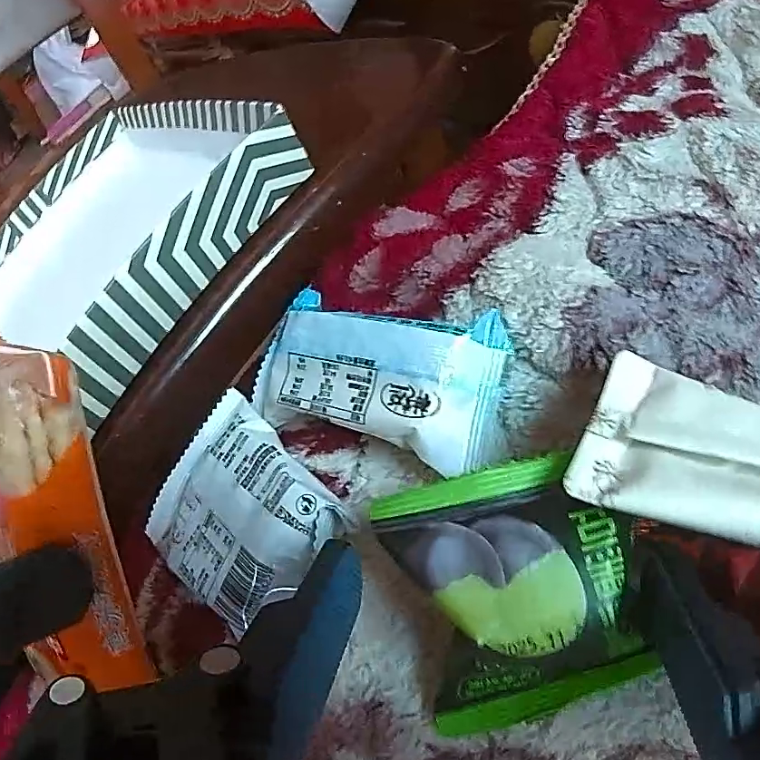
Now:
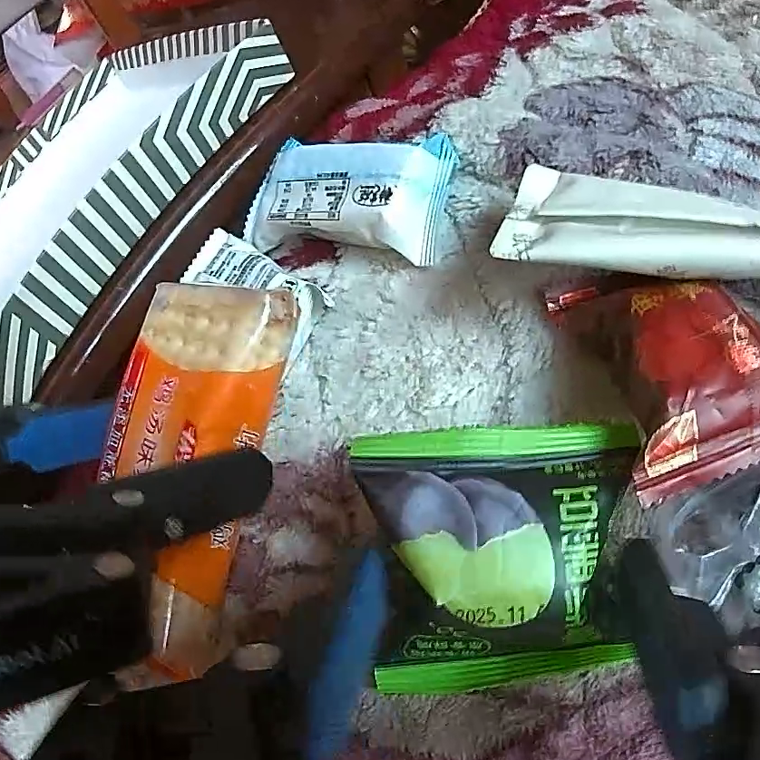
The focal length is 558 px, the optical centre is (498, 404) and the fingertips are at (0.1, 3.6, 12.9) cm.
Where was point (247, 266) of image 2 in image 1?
[260, 459]
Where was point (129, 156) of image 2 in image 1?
[116, 285]
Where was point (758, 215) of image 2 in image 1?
out of view
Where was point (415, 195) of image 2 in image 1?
[458, 400]
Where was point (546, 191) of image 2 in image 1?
[637, 396]
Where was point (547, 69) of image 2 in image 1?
[614, 192]
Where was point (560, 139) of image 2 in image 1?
[639, 331]
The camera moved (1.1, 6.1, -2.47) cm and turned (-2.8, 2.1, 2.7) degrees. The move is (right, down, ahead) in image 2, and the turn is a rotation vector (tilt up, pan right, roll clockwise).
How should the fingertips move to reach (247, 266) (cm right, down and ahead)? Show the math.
In image 1: (260, 459)
Lens distortion: too large to triangulate
Depth by eye ≈ 17.4 cm
Right of the camera ≈ -8.6 cm
Down from the camera ≈ -4.8 cm
From the fingertips = (right, down, depth) − fingertips = (-8.6, -4.8, 17.4) − (0.1, 3.6, 12.9) = (-8.7, -8.4, 4.5) cm
Would closing now pinch that exact spot? no
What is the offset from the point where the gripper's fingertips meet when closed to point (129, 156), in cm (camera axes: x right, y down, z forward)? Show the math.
In image 1: (116, 285)
Lens distortion: too large to triangulate
Depth by eye ≈ 18.0 cm
Right of the camera ≈ -15.6 cm
Down from the camera ≈ -10.5 cm
From the fingertips = (right, down, depth) − fingertips = (-15.6, -10.5, 18.0) − (0.1, 3.6, 12.9) = (-15.7, -14.1, 5.1) cm
Would closing now pinch that exact spot? no
